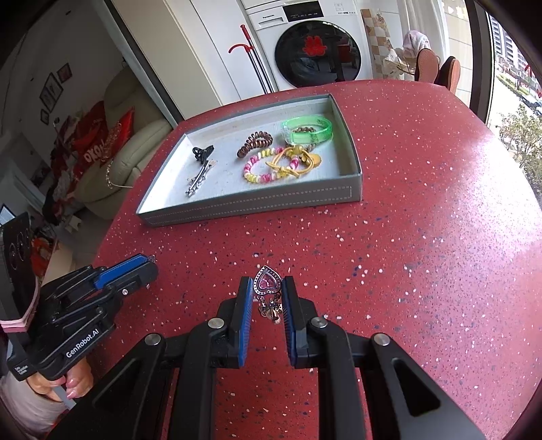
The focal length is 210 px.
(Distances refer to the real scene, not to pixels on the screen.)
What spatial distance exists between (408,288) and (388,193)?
0.102 m

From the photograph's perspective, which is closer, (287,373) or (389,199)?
(287,373)

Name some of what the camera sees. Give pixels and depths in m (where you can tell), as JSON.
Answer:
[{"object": "matching heart earring", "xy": [268, 285], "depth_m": 0.129}, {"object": "green bangle", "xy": [308, 130]}, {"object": "yellow cord", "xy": [291, 162]}, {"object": "sofa", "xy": [121, 155], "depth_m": 0.852}]

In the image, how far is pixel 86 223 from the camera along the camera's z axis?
1763mm

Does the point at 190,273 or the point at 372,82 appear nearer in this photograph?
the point at 190,273

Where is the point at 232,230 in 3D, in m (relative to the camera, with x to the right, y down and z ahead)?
(-0.036, -0.001, 0.229)

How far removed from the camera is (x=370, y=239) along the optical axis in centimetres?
17.0

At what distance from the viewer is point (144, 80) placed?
79.8cm

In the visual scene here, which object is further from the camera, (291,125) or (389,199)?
(291,125)

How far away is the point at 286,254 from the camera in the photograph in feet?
0.628

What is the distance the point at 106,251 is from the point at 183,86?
987mm

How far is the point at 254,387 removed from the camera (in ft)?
0.436

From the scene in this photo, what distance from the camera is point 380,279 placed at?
0.148 metres

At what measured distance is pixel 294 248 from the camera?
19.1cm

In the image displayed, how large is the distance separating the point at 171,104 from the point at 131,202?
0.931m

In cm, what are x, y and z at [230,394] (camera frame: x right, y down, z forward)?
(-2.9, 13.7, 13.3)

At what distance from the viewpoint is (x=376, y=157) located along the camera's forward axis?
21.8cm

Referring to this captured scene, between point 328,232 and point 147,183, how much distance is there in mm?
391
